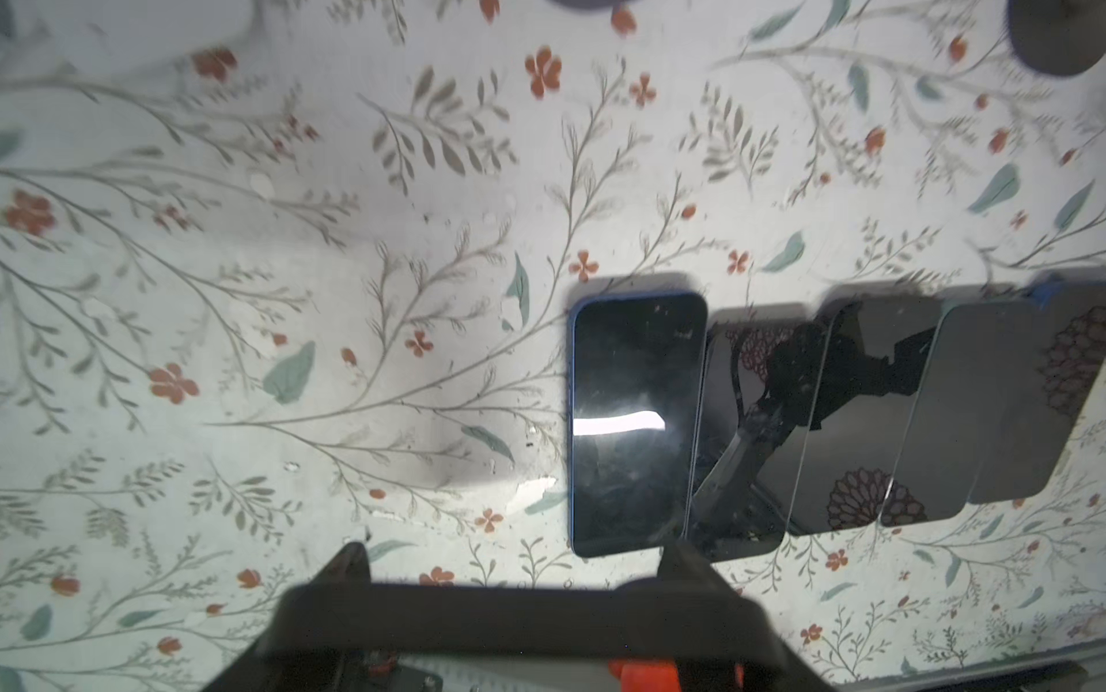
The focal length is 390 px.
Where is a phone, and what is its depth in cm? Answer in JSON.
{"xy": [635, 337], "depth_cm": 18.8}
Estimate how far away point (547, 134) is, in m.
0.167
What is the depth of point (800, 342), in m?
0.209
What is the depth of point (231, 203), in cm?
15.6
